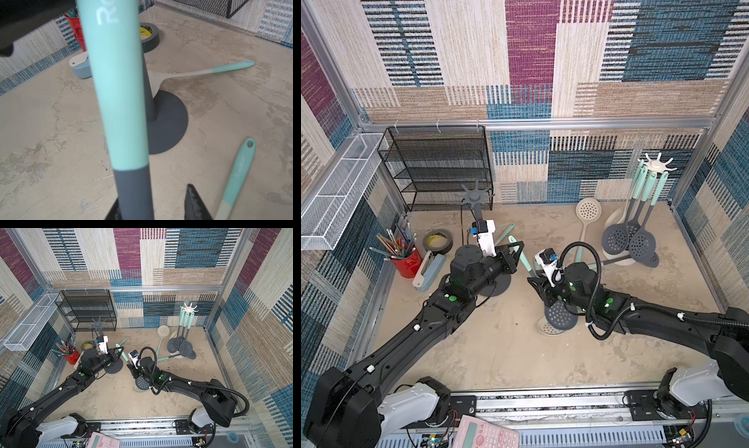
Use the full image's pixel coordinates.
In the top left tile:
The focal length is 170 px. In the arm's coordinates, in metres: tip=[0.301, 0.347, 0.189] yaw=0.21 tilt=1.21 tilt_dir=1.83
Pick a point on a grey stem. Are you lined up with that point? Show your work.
Grey stem: at (135, 199)
Spot straight below the gripper: (160, 197)
Gap right in the image ≈ -0.005 m
Gap up in the image ≈ -0.010 m
Image right, in the arm's axes = (cos(yaw), sin(yaw)) = (cos(0.21), sin(0.21)) = (0.978, 0.208)
Image up, in the arm's axes = (-sin(yaw), cos(yaw)) = (-0.208, 0.978)
Move = gap right * image right + gap up * image up = -0.005 * (0.978, 0.208) + (-0.010) * (-0.208, 0.978) = (-0.003, -0.011) m
Goal = tip + move = (0.301, 0.347) + (-0.003, -0.011) = (0.298, 0.336) m
Distance to move = sqrt((-0.003)^2 + (-0.011)^2) = 0.011 m
Lined up (within 0.02 m)? 0.011 < 0.02, so yes
